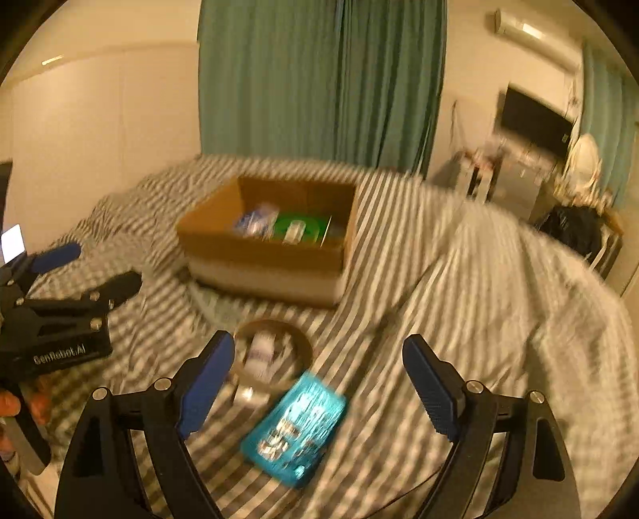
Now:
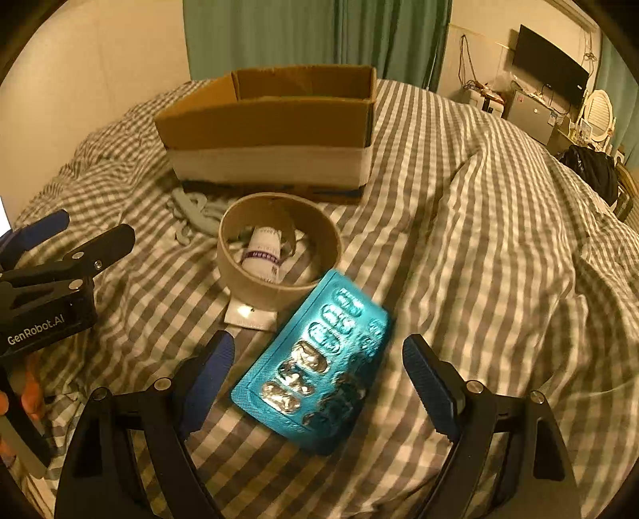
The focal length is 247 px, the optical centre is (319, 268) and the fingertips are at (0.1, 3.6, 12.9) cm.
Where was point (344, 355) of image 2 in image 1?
[311, 428]
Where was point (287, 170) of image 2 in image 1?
[281, 286]
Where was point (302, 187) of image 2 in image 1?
[291, 299]
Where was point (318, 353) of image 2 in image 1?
[294, 425]
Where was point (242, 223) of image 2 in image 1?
[245, 333]
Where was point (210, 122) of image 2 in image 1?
[221, 246]
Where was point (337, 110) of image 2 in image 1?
[318, 253]
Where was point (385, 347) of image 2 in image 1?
[339, 424]
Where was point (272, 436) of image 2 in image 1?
[262, 474]
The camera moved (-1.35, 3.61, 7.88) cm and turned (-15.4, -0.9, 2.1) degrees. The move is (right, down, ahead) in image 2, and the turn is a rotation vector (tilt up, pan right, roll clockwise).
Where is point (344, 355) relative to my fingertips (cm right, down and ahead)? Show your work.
Match in image 1: (311, 428)
Lens distortion: too large to triangulate
Depth: about 12.9 cm
Right of the camera: about 1.4 cm
Down from the camera: about 4.8 cm
Offset = (right, down, depth) - fingertips = (1.4, 4.8, 12.9) - (0.1, 3.6, 12.9) = (1.3, 1.2, 0.0) cm
Between the fingers? maybe
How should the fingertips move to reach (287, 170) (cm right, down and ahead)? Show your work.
Match in image 1: (281, 286)
Lens distortion: too large to triangulate
Depth: about 21.4 cm
Right of the camera: about -2.9 cm
Down from the camera: about -9.0 cm
Offset = (right, down, depth) - fingertips = (-2.9, -9.0, 21.4) - (0.1, 3.6, 12.9) = (-3.0, -12.6, 8.5) cm
Between the fingers? no
